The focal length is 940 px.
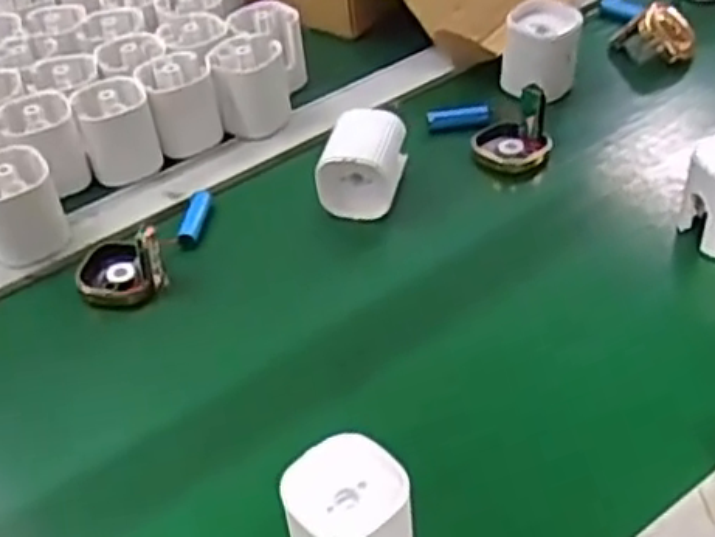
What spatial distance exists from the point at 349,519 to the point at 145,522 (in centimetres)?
13.6

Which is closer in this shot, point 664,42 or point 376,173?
point 376,173

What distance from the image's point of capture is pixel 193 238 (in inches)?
26.64

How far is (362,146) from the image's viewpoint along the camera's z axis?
0.676 meters

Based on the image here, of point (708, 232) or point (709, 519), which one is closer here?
point (709, 519)

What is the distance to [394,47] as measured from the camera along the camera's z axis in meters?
0.876

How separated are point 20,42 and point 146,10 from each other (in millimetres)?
112

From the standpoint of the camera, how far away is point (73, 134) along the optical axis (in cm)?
71.7

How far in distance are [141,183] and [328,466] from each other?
373mm

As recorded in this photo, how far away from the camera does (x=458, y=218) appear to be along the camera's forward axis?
2.262 feet

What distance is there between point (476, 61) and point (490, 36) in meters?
0.051

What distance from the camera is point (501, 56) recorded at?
2.634ft

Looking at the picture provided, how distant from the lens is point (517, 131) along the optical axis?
74.3 centimetres

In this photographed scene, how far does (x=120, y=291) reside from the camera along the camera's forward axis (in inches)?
25.66

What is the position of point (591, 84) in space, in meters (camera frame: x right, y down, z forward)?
(0.201, -0.158, 0.809)

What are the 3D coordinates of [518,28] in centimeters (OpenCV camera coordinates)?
(13.4, -19.8, 77.9)

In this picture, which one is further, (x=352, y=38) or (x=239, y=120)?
(x=352, y=38)

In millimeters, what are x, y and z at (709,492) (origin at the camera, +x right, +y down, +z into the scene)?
(185, 117, 493)

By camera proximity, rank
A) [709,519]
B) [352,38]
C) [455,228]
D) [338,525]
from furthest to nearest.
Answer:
1. [352,38]
2. [455,228]
3. [709,519]
4. [338,525]

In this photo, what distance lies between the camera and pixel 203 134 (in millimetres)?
759

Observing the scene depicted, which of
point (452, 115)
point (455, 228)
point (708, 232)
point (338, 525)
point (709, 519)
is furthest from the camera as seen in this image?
point (452, 115)

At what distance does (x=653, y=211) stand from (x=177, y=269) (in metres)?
0.342

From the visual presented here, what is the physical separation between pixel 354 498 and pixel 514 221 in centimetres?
29.7
